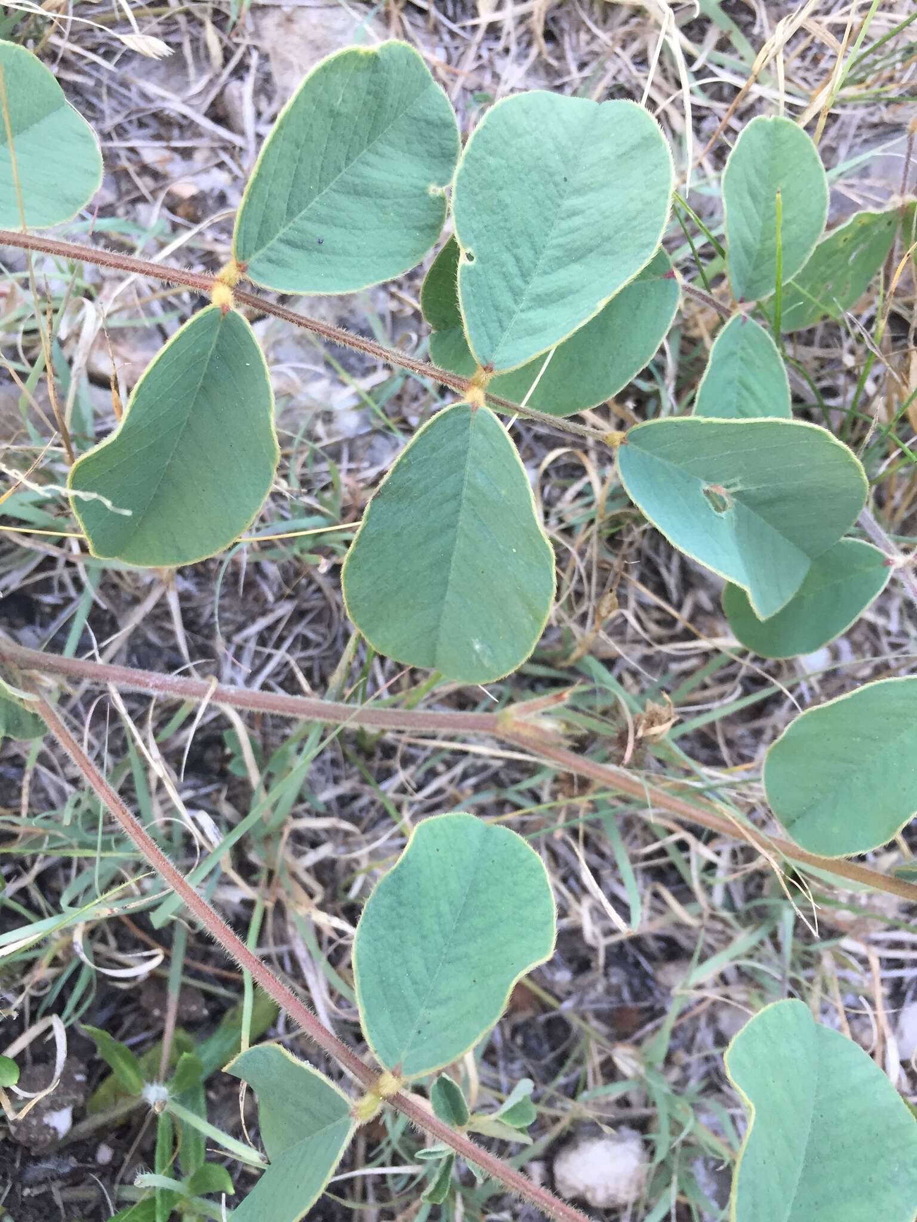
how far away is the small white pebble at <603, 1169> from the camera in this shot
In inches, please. roughly 11.1 inches
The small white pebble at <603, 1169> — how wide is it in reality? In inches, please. roughly 0.8 inches
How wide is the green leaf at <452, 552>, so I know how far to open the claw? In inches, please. roughly 1.2 inches
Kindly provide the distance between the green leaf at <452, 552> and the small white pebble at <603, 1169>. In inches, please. roughly 5.5 inches
